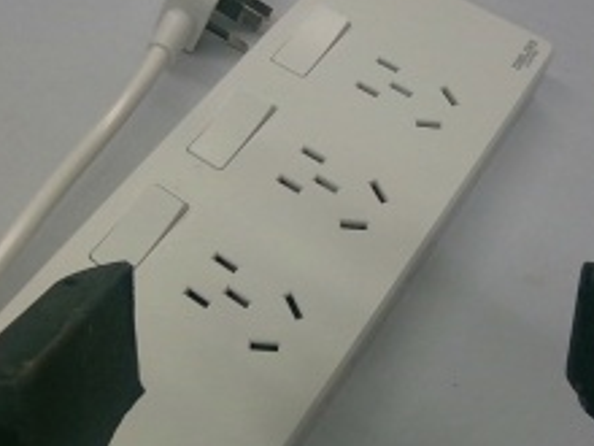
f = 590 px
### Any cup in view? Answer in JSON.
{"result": false}

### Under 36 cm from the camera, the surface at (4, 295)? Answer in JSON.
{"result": true}

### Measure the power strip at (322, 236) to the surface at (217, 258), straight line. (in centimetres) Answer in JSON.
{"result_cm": 3.1}

